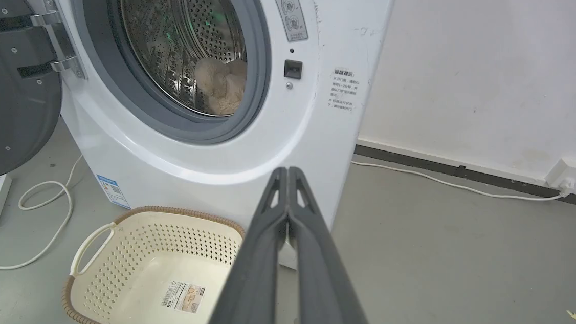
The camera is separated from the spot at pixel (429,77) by 73 centimetres.
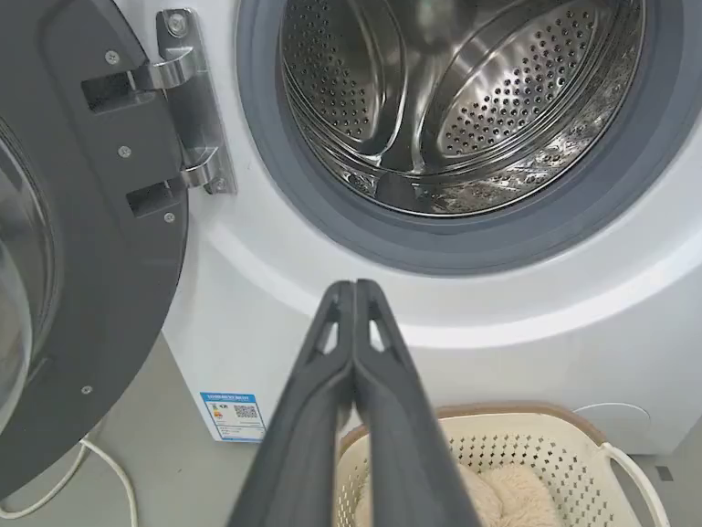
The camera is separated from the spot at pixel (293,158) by 36 centimetres.
